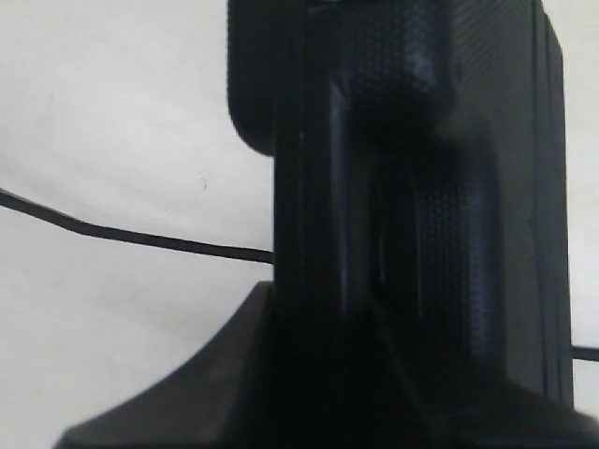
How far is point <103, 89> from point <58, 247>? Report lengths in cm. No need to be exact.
10cm
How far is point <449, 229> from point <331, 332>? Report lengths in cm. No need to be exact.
4cm
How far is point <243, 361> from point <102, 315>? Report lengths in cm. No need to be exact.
24cm
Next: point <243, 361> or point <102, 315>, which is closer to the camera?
point <243, 361>
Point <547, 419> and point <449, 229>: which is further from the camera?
point <449, 229>
